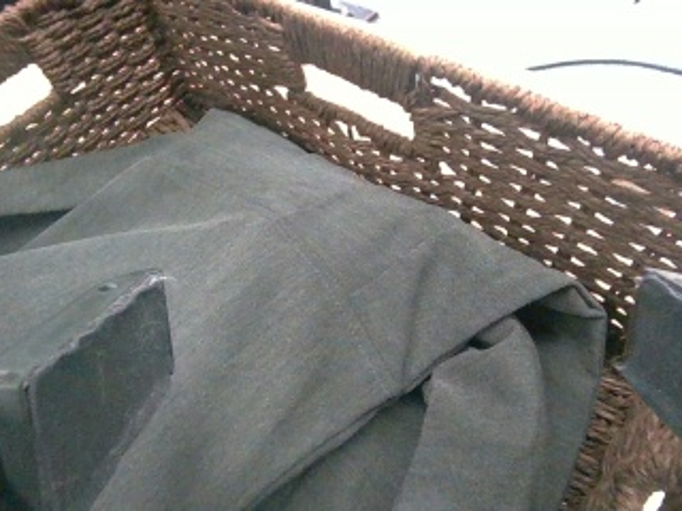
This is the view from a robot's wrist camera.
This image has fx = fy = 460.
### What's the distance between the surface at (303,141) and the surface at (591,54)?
1.283 metres.

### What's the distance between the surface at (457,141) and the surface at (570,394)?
0.120 metres.

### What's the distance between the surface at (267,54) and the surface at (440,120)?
0.116 metres.

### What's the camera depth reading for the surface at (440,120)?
0.208 metres.

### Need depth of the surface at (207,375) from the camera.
0.159 metres.

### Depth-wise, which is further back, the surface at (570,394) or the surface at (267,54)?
The surface at (267,54).

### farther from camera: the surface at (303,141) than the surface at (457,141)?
Yes.

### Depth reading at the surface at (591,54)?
1.248 metres.

